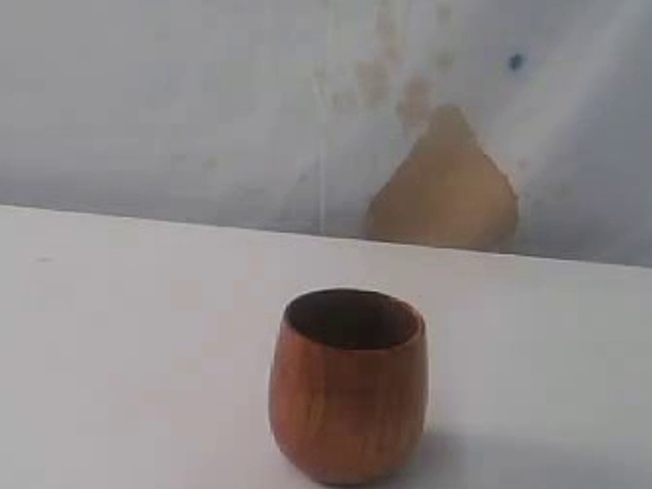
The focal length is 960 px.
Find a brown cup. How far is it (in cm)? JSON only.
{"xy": [347, 392], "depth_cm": 42.4}
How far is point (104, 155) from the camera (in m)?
0.780
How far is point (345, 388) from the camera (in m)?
0.424
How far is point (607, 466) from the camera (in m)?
0.487
